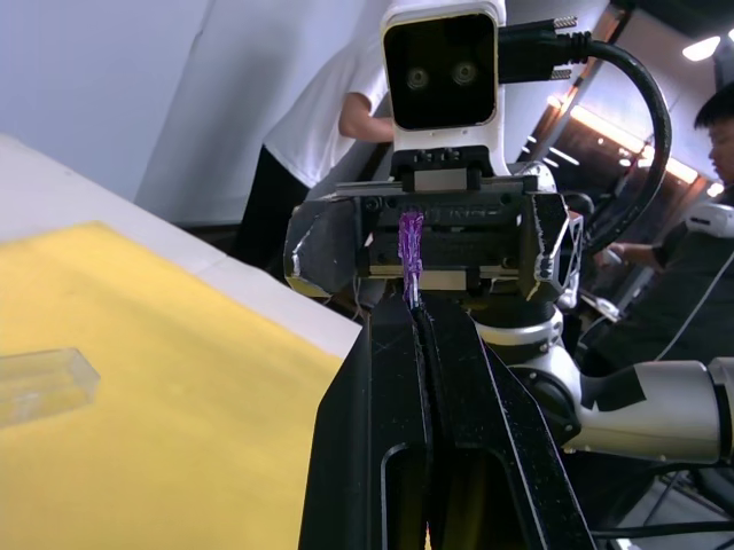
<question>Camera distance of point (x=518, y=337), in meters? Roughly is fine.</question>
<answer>Close to 0.29 m.</answer>
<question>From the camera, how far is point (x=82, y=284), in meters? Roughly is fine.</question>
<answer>Its depth is about 0.44 m.</answer>
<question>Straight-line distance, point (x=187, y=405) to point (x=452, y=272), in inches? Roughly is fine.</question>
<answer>Somewhere around 11 in.</answer>
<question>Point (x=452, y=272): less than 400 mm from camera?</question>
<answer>Yes.</answer>
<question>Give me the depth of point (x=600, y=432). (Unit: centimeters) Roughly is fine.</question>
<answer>Somewhere near 31 cm.</answer>
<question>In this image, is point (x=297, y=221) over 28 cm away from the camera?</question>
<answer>No.</answer>
